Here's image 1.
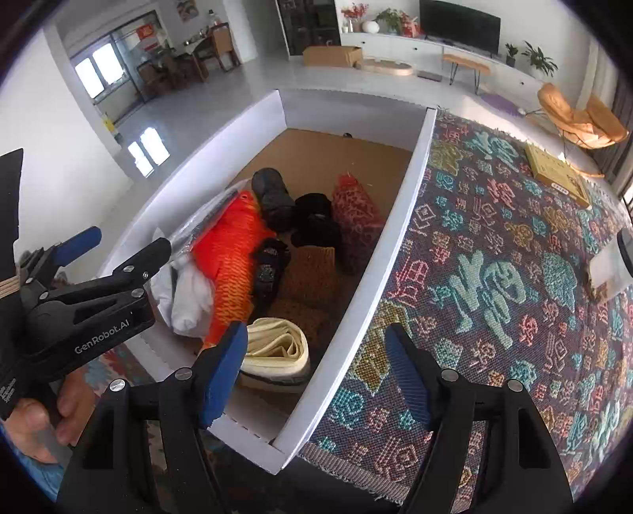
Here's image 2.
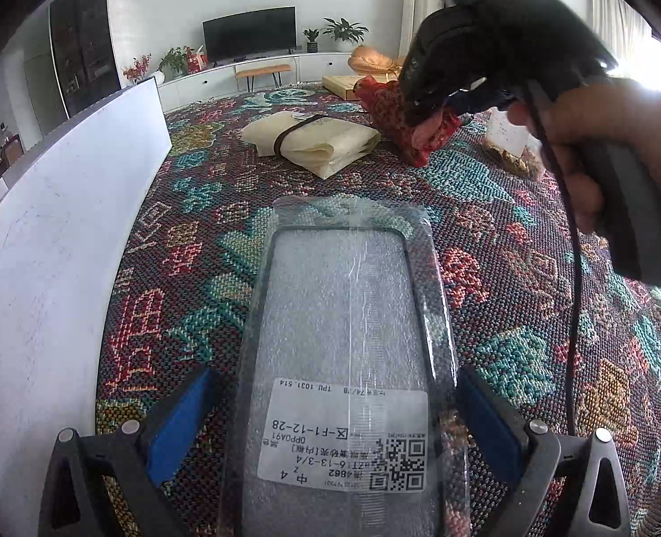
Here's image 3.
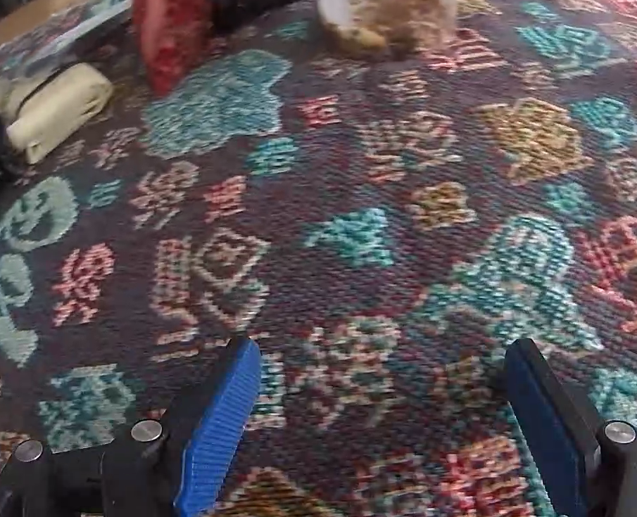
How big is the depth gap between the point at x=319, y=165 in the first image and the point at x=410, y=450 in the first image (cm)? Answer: ~21.0 centimeters
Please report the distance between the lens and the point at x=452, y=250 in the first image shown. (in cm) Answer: ~27.7 centimeters
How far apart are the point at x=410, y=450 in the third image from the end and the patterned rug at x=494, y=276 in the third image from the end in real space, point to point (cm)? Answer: ~22.9 centimeters
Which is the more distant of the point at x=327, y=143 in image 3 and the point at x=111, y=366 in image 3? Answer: the point at x=327, y=143 in image 3
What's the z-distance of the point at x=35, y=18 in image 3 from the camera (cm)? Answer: ~199.7 centimeters
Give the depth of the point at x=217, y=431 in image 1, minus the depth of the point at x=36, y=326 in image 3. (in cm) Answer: -3.6 centimeters
